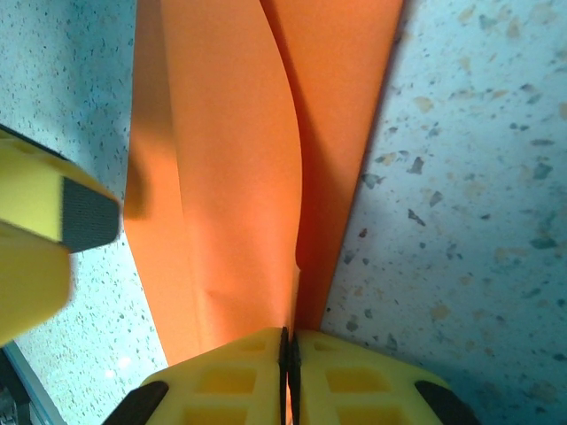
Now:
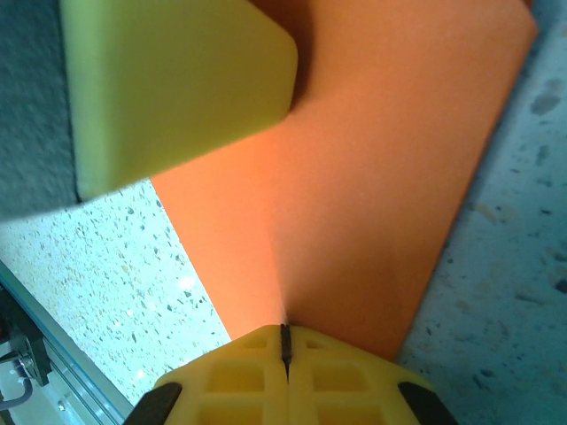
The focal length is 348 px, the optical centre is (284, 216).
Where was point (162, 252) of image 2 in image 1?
[142, 353]
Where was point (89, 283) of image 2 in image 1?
[80, 363]
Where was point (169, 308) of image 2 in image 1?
hidden
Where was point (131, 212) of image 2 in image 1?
[122, 316]
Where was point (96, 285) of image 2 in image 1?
[86, 365]
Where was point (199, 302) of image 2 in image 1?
hidden
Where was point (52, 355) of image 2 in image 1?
[34, 421]
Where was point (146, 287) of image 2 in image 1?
[127, 377]
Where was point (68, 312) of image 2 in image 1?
[58, 384]
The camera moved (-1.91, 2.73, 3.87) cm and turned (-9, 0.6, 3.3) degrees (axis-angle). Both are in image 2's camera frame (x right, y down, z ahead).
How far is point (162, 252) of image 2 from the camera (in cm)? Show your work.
Match in image 1: (142, 353)
Lens distortion: small
With the camera's turn undone = (142, 353) rotated by (9, -0.6, -3.3) degrees = (151, 301)
Disparity in y = 301 - 252 = 49 px
Pixels from centre = 301 - 216 = 85 px
Depth = (focal length * move down - pixels from centre * move ahead) / disparity = (348 * 2.73 - 85 * 3.87) / 49 = (950.04 - 328.95) / 49 = 621.09 / 49 = 12.7 cm
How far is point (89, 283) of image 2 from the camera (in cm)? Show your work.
Match in image 1: (80, 363)
Lens distortion: small
With the camera's turn undone = (80, 363) rotated by (9, -0.6, -3.3) degrees = (93, 314)
Disparity in y = 314 - 283 = 31 px
Pixels from centre = 314 - 216 = 98 px
Depth = (focal length * move down - pixels from centre * move ahead) / disparity = (348 * 2.73 - 98 * 3.87) / 31 = (950.04 - 379.26) / 31 = 570.78 / 31 = 18.4 cm
